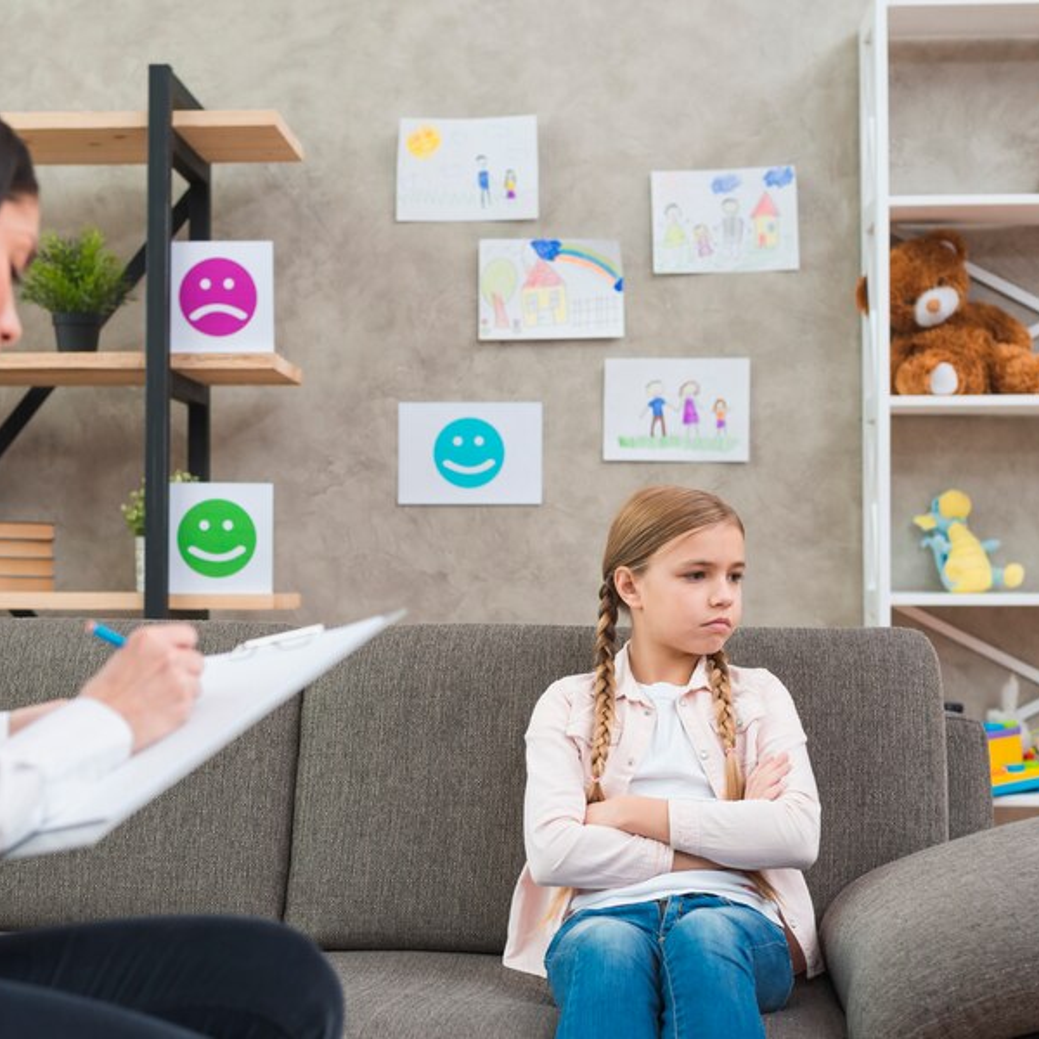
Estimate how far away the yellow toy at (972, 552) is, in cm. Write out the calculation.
Edges: (941, 492), (1016, 588)
Physical span ≈ 25.4 cm
Apparent span = √((1016 - 941)² + (588 - 492)²) = 122 px
Focal length ≈ 1580 px
Distance from the camera = focal length × physical span / apparent span = 1580 × 25.4 / 122 = 329.0 cm
